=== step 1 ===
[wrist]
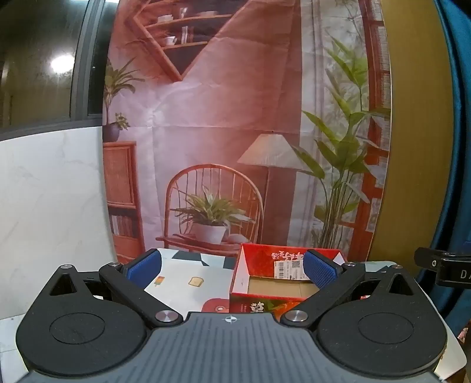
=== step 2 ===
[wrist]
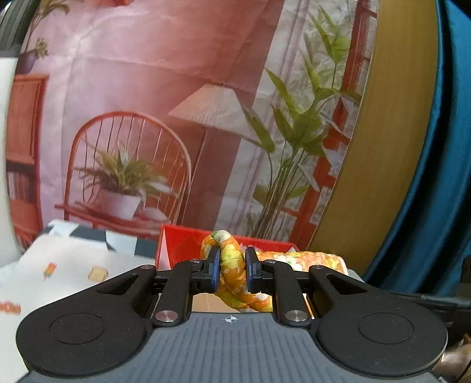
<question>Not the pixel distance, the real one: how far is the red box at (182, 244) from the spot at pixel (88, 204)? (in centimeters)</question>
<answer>40.9 centimeters.</answer>
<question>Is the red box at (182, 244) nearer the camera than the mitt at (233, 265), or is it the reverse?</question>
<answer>The mitt.</answer>
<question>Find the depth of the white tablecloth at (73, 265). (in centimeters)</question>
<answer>36.4 centimeters.</answer>
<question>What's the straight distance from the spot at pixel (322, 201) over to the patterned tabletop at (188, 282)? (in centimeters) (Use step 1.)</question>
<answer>55.7 centimeters.</answer>
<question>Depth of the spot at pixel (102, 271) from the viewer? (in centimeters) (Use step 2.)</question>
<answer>38.9 centimeters.</answer>
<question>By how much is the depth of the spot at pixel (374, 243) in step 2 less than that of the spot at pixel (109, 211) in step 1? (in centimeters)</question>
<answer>25.1 centimeters.</answer>
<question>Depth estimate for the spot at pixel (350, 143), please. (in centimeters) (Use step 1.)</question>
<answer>70.2 centimeters.</answer>
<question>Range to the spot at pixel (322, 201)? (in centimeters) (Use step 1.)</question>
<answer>78.6 centimeters.</answer>
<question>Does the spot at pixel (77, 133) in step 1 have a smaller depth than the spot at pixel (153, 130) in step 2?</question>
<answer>No.</answer>
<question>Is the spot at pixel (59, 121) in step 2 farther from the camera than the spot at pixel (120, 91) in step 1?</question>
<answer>No.</answer>
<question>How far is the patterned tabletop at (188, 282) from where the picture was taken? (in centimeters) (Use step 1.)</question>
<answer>61.9 centimeters.</answer>
